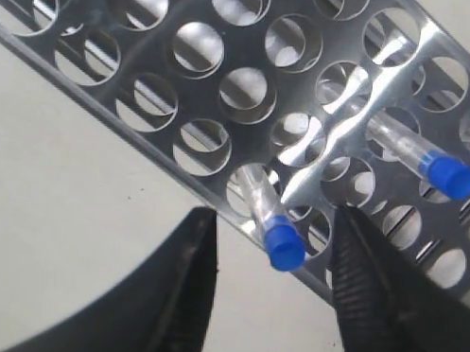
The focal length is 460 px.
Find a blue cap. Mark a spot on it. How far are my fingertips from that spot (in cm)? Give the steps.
Where the fingertips would meet: pixel (277, 240), depth ≈ 12.0 cm
Blue cap: pixel (449, 175), depth ≈ 14.8 cm
Ahead = object depth - fingertip depth = 14.8 - 12.0 = 2.8 cm
Right of the fingertips ≈ 5.4 cm
Down from the fingertips ≈ -1.3 cm
Distance = √(ahead² + right² + down²) = √(2.8² + 5.4² + (-1.3)²) = 6.2 cm
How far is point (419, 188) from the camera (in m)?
0.185
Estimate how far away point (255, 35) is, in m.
0.171
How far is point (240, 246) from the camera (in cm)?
27.1
